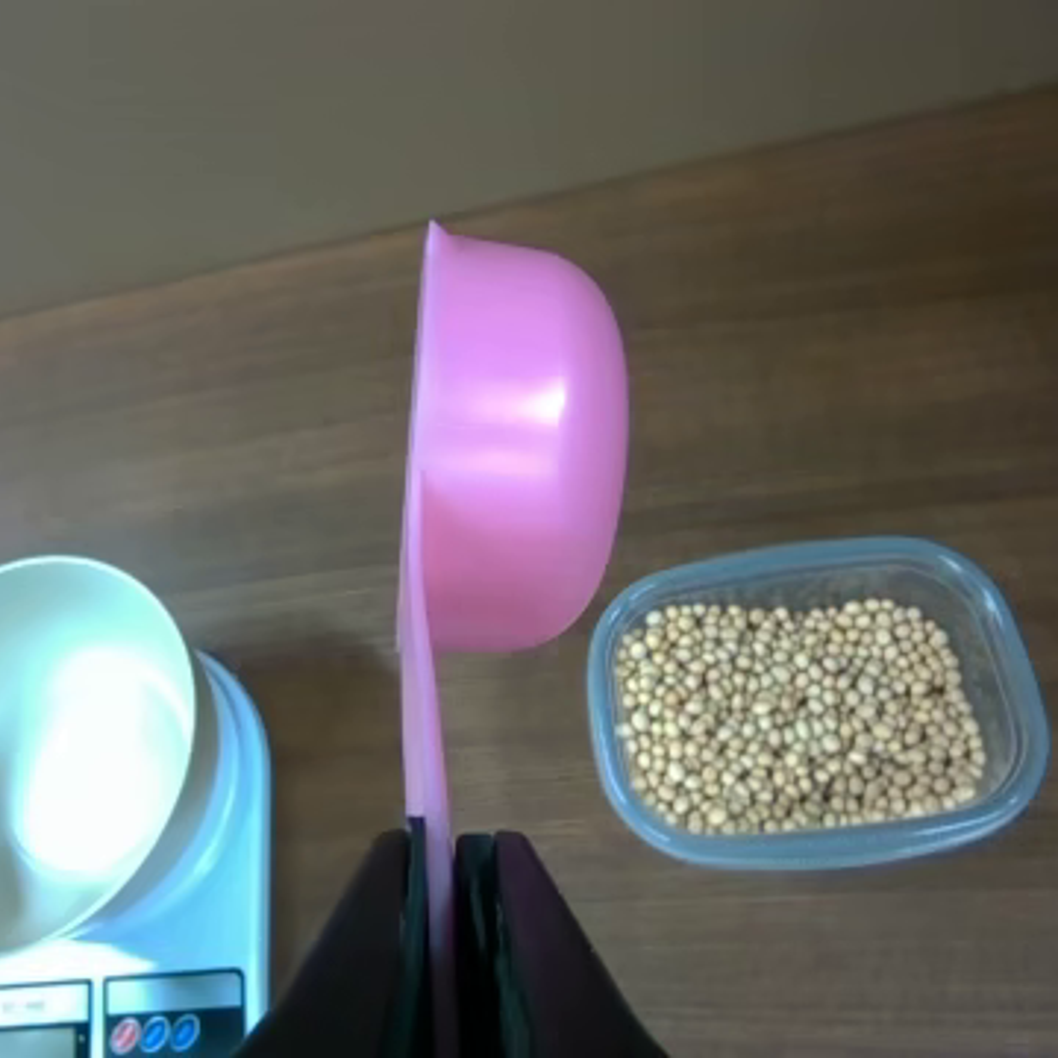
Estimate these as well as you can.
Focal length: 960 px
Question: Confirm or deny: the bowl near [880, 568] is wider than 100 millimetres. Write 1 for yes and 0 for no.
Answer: 1

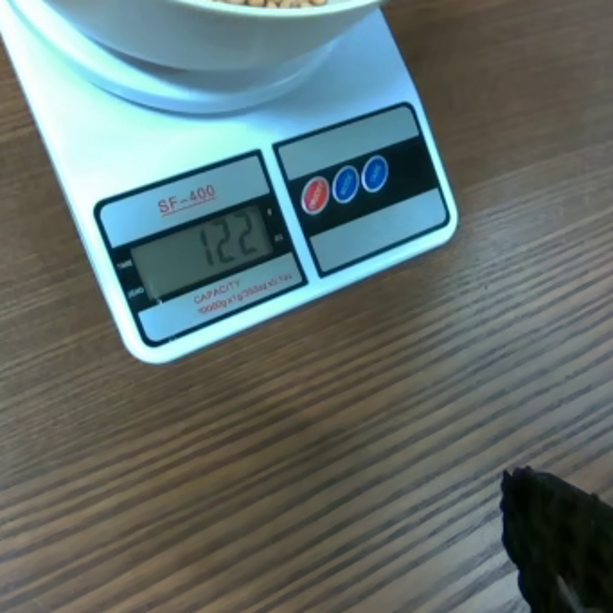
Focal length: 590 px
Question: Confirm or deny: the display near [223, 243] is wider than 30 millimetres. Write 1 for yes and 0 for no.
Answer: 0

